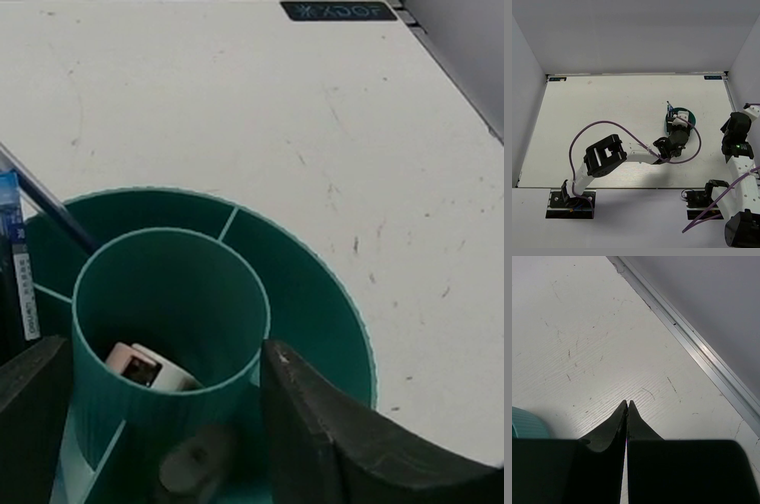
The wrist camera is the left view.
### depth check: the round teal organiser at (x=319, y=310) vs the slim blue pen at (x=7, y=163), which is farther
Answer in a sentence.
Depth comparison of the round teal organiser at (x=319, y=310) and the slim blue pen at (x=7, y=163): the farther is the round teal organiser.

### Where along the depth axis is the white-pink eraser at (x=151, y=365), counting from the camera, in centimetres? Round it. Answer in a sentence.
The distance from the camera to the white-pink eraser at (x=151, y=365) is 20 cm.

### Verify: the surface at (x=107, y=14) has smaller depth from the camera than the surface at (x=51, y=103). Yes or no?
no

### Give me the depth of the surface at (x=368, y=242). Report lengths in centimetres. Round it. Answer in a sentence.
From the lens, the surface at (x=368, y=242) is about 39 cm away.

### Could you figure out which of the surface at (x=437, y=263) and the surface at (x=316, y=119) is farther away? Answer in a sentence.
Out of the surface at (x=437, y=263) and the surface at (x=316, y=119), the one further from the camera is the surface at (x=316, y=119).

